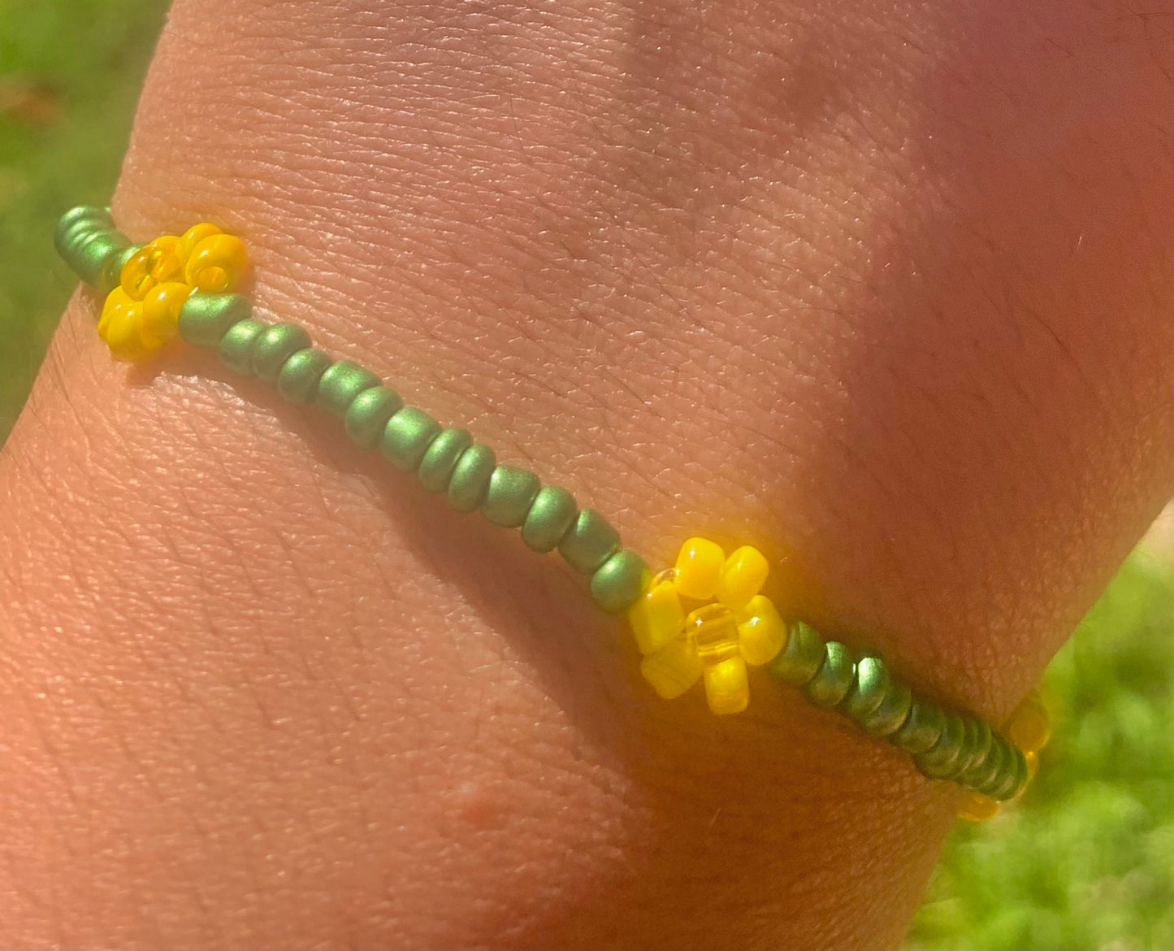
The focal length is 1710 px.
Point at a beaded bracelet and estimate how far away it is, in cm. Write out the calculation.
Position in the image: (548, 515)
Edges: (61, 227), (1019, 790)
Size in the image = sqrt((1019 - 61)^2 + (790 - 227)^2) = 1111 px
True size: about 5.9 cm
Distance from the camera = focal length * true size / size in the image = 1710 * 5.9 / 1111 = 9.1 cm
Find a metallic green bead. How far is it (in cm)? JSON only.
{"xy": [211, 316], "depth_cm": 9.3}
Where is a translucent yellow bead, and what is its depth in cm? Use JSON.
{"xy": [656, 614], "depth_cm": 8.9}
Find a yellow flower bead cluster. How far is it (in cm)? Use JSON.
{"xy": [708, 625], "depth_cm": 9.1}
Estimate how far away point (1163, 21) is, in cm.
10.1
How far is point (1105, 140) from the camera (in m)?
0.10
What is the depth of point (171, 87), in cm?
10.2
